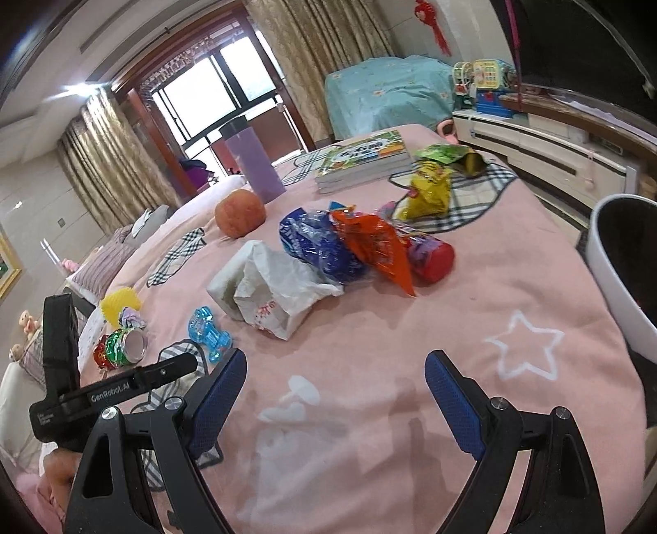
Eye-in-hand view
- From where this photo was taken, how far away is the blue plastic wrapper at (316, 247)? Write numbers in words.
- Twenty-two centimetres
- which one closer to camera, the crumpled white paper bag at (271, 288) or the yellow wrapper at (427, 193)?
- The crumpled white paper bag
- Tell me the distance from the camera to the red-ended tube at (431, 255). Write numbers in words.
- Eighteen centimetres
- Is the green snack bag at (448, 154) at less than 70 centimetres from the camera? True or false?
- True
- What's the 3D distance the surface at (198, 397) to the pink blanket at (472, 288)? Write numbers in words.
- Eighteen centimetres
- Please tell me the depth of the surface at (289, 150) as seen from the camera. Write numbers in words.
- Three hundred forty-seven centimetres
